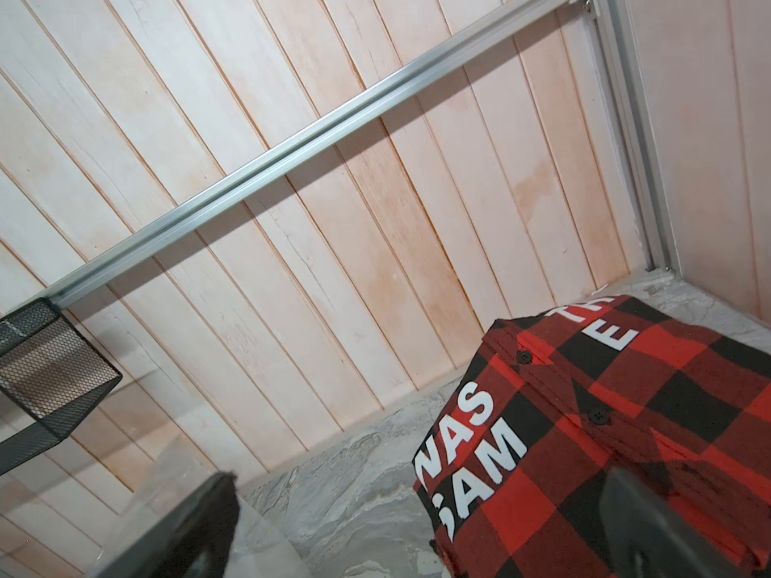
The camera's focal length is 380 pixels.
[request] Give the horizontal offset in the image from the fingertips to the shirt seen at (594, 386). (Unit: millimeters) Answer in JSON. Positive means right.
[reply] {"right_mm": 126}
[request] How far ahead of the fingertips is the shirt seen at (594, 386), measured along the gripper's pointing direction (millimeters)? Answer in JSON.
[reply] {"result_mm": 160}
